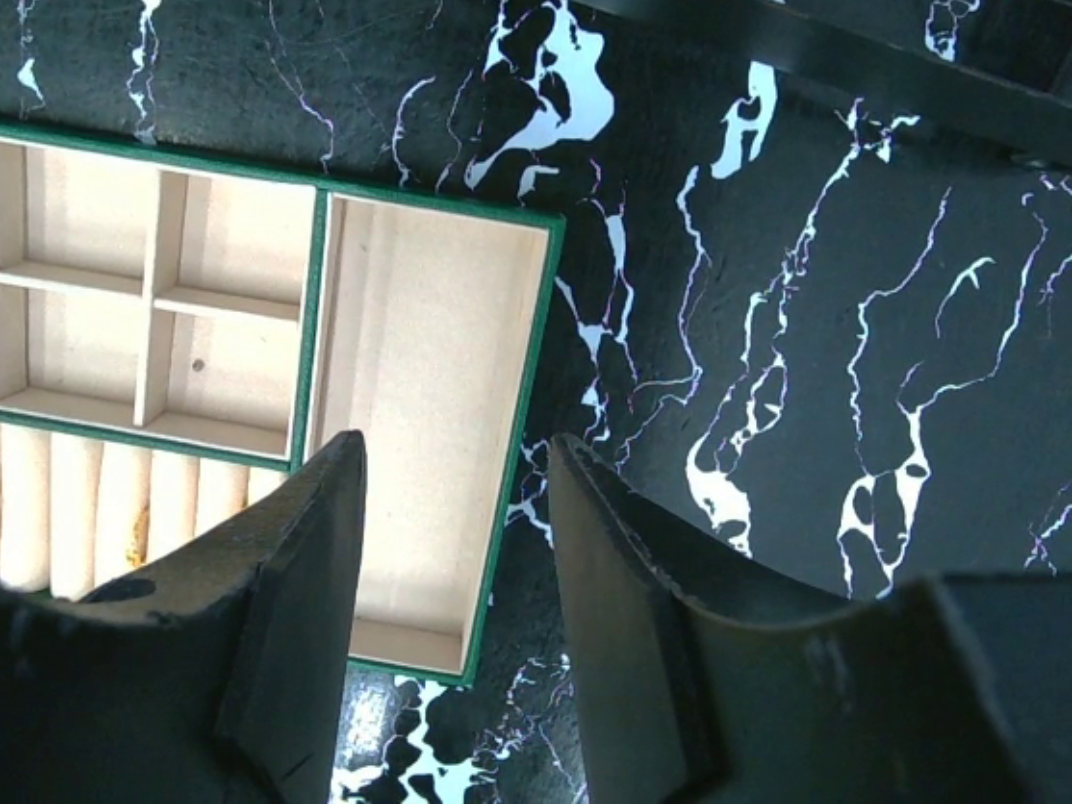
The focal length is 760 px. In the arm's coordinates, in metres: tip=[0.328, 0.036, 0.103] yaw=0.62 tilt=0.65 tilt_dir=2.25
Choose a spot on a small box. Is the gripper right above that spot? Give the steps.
Small box: at (133, 327)
Where the gripper would land: (470, 348)
Offset right in the picture ≈ -0.107 m
Offset up in the picture ≈ 0.008 m
Picture right, in the arm's axes = (cos(yaw), sin(yaw)) = (cos(0.62), sin(0.62)) = (0.814, 0.581)
Picture up, in the arm's axes = (-sin(yaw), cos(yaw)) = (-0.581, 0.814)
Move = offset right × picture right + offset up × picture up = -0.107 × (0.814, 0.581) + 0.008 × (-0.581, 0.814) = (-0.092, -0.056) m
New position = tip + move = (0.328, 0.036) + (-0.092, -0.056) = (0.236, -0.020) m
Length of the move = √((-0.092)² + (-0.056)²) = 0.108 m
Lined up (within 0.02 m)? 0.108 ≥ 0.02, so no
